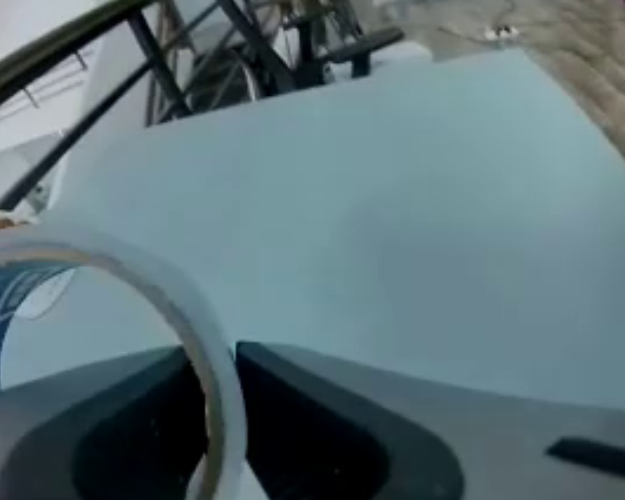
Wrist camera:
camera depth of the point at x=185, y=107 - 1165 millimetres
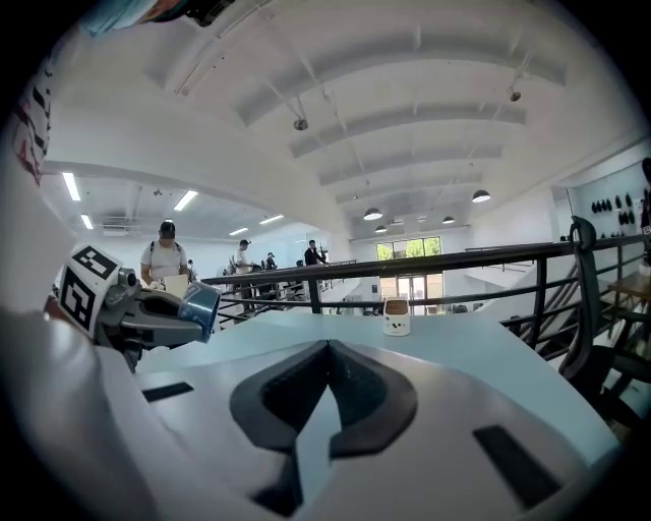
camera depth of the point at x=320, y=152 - 3298 millimetres
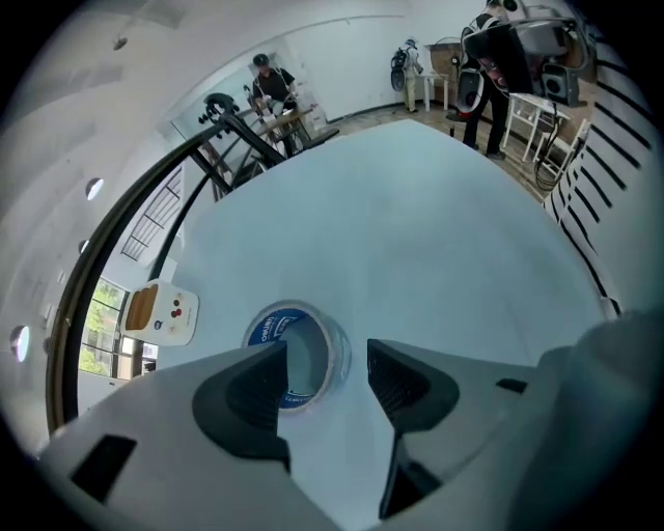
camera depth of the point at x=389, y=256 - 176 millimetres
